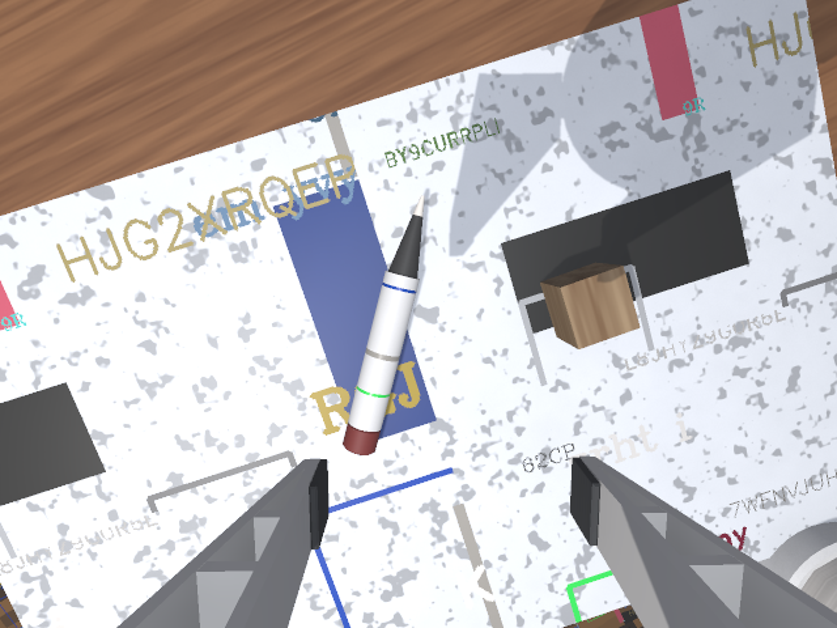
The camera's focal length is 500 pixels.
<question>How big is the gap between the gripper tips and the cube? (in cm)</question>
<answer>Approx. 14.7 cm</answer>
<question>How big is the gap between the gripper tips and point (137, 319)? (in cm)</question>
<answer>Approx. 20.9 cm</answer>
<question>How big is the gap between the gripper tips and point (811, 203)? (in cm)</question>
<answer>Approx. 27.8 cm</answer>
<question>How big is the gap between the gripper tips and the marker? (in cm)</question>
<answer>Approx. 13.3 cm</answer>
